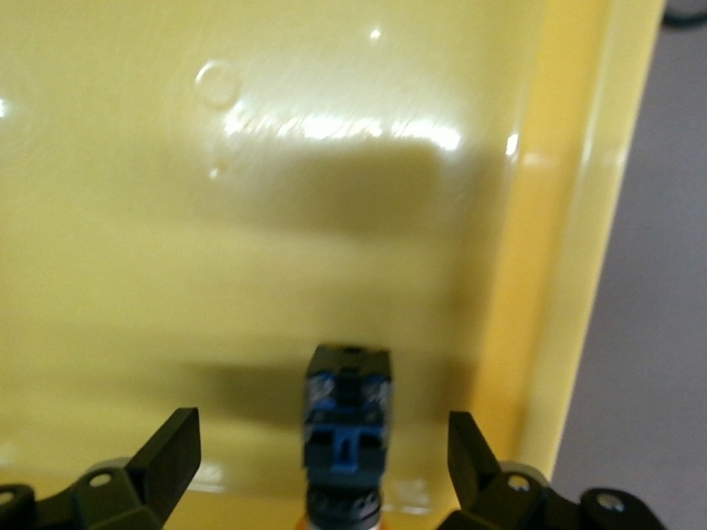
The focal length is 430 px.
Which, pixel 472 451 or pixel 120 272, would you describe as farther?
pixel 120 272

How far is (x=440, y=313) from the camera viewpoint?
0.555 feet

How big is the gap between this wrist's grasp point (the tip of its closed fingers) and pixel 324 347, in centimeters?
2.9

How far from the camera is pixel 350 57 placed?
0.148m

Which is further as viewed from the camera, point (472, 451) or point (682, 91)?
point (682, 91)

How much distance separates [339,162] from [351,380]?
0.254 feet

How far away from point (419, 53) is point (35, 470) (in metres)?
0.241

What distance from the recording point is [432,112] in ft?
0.496

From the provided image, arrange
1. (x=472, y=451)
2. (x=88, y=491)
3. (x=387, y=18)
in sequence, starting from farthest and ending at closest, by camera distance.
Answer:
(x=387, y=18), (x=472, y=451), (x=88, y=491)

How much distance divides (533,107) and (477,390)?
110 millimetres

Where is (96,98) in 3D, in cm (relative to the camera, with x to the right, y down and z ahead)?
(-9.5, -6.1, 15.5)

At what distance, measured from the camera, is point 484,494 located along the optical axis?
10.2 cm

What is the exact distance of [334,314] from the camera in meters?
0.171

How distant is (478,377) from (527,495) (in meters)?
0.075

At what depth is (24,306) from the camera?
0.175m

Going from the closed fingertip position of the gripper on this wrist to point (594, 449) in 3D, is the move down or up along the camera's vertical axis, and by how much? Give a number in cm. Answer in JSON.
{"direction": "down", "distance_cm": 1.9}

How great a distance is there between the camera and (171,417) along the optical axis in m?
0.139

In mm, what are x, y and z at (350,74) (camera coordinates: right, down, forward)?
(-2, -68, 149)

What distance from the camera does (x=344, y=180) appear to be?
0.158 metres

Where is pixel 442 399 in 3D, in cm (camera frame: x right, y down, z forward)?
(3.6, 5.5, 17.8)

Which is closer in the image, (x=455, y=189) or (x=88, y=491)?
(x=88, y=491)

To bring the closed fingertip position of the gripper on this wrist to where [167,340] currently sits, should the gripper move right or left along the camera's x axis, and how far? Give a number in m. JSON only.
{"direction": "left", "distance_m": 0.068}

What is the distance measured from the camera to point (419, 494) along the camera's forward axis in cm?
19.1

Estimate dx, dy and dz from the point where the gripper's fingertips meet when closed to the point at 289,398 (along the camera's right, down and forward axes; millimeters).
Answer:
(-17, -4, 17)

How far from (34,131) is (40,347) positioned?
0.290 feet

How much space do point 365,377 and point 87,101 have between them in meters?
0.141

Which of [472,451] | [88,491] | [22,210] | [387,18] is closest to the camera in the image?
[88,491]
